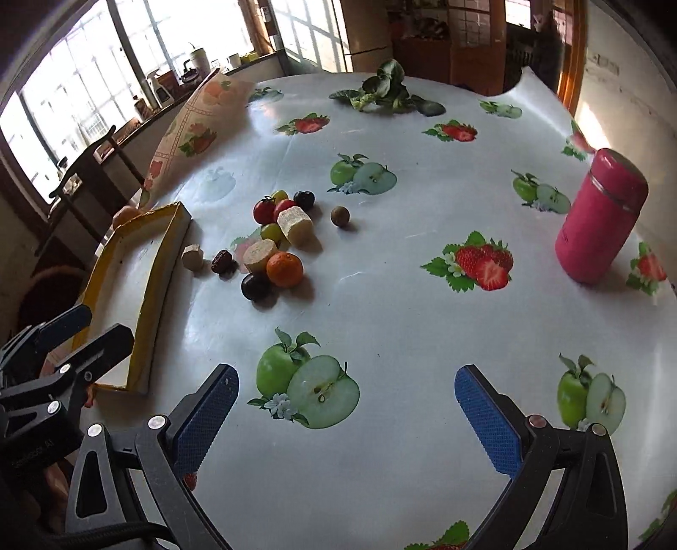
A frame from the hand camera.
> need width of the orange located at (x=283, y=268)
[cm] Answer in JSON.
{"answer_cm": 4}
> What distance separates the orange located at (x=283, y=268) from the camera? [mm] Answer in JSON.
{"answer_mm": 239}
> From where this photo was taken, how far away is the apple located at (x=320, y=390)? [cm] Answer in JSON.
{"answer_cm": 19}
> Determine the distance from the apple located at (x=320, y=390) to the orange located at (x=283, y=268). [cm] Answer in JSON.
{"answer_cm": 12}
